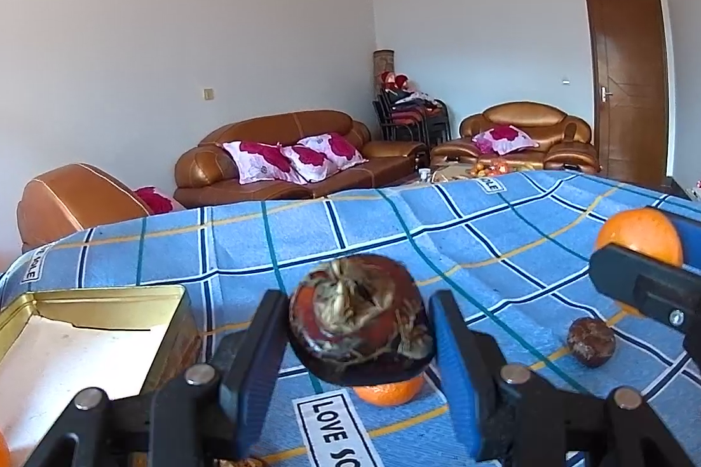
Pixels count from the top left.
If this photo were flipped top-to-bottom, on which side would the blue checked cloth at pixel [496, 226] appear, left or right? right
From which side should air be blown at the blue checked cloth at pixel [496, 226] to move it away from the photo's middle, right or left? left
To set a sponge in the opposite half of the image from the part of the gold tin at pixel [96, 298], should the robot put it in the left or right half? right
